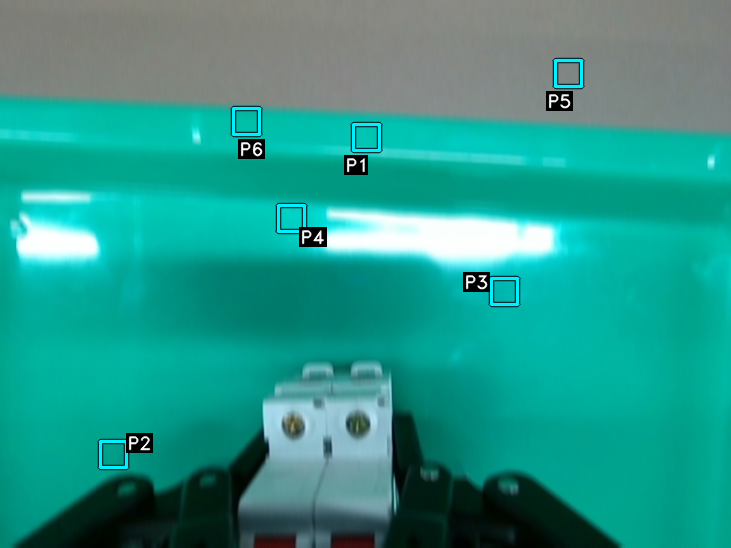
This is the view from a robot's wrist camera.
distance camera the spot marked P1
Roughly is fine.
13 cm
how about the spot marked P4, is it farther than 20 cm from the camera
No
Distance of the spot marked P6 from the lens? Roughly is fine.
13 cm
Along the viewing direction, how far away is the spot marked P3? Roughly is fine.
16 cm
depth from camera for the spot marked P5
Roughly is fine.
16 cm
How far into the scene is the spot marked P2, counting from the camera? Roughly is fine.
17 cm
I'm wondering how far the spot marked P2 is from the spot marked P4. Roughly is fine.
11 cm
